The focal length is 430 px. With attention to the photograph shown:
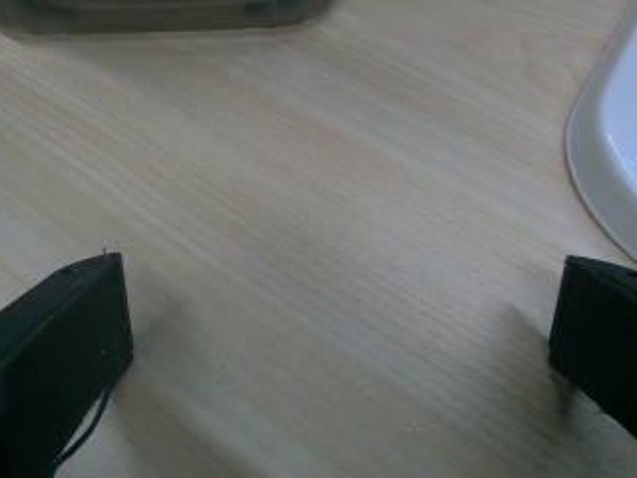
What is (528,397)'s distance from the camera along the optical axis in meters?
0.095

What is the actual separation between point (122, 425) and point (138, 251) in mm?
40

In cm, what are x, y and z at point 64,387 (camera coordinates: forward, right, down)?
(5.9, -3.6, 2.1)

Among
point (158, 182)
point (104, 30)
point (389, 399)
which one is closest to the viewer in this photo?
point (389, 399)

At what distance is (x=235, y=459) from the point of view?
87mm

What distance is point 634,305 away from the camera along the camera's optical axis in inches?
2.69

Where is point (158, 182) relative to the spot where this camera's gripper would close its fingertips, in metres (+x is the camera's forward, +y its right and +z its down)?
(0.003, -0.047, -0.022)

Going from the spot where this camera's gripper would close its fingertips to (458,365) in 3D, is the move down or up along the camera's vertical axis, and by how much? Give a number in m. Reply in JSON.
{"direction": "down", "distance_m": 0.022}

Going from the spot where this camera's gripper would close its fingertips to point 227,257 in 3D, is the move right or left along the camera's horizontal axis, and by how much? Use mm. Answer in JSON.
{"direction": "left", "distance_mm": 26}

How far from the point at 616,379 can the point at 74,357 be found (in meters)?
0.085

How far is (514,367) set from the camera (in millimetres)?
97

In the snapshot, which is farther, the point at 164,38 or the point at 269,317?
the point at 164,38

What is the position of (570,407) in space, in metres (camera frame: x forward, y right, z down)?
(0.094, 0.054, 0.036)

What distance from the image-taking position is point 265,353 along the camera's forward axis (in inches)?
3.80

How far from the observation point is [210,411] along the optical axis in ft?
0.297

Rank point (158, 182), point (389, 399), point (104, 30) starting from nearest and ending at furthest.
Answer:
point (389, 399), point (158, 182), point (104, 30)

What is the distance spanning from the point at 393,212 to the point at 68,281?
7.7 cm

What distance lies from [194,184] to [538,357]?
0.308 ft

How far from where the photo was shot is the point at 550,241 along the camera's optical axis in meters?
0.112

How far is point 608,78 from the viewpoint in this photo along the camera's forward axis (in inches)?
4.95

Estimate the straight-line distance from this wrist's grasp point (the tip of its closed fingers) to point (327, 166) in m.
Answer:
0.027

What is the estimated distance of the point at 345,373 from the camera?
0.312 feet

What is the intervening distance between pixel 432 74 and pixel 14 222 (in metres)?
0.127

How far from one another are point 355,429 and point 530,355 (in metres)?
0.043

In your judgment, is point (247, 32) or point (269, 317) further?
point (247, 32)

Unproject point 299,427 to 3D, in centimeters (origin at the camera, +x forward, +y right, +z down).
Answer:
(9.0, -0.4, 3.9)

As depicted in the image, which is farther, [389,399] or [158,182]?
[158,182]
